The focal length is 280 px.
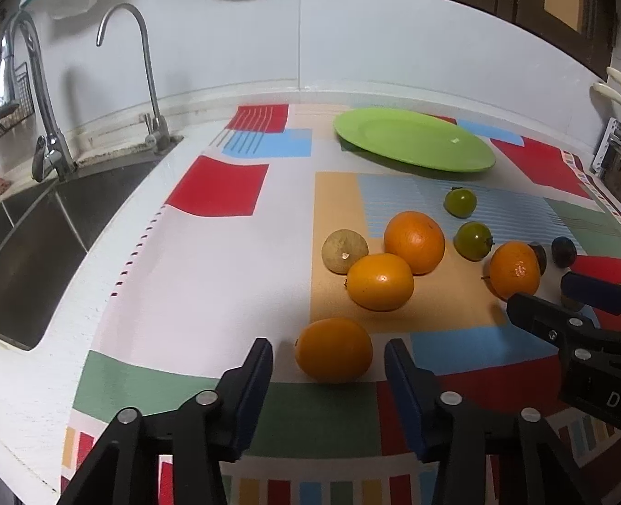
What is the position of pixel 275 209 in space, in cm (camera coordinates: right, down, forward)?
(-2.9, -3.6, 23.1)

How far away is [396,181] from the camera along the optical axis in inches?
10.50

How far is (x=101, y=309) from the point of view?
0.16 meters

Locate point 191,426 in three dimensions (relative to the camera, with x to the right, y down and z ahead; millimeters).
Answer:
(-33, 45, 60)

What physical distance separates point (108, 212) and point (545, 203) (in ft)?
1.79

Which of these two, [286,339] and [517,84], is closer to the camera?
[286,339]

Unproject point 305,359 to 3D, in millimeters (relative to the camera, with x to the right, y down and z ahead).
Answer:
(-3, 47, 117)

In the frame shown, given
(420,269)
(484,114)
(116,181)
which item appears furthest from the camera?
(484,114)

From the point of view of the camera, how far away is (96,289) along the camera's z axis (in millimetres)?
173

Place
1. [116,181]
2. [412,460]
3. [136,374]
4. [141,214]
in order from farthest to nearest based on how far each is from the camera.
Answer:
[116,181] > [141,214] > [136,374] > [412,460]

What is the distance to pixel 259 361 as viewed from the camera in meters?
0.10

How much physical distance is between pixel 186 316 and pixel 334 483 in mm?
122

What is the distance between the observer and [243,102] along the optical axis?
42.6 centimetres

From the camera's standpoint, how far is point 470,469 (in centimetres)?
4.1

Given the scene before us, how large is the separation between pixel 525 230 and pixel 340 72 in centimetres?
37.0

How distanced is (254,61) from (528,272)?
0.48 meters

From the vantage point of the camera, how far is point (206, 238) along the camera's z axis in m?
0.20

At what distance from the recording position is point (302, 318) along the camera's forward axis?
0.507 feet

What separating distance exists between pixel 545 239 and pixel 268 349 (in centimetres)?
27.6

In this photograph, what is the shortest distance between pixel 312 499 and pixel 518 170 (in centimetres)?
45.3

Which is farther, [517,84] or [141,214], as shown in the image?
[517,84]

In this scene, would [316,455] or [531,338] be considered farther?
[531,338]

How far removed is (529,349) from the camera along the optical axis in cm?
12.9
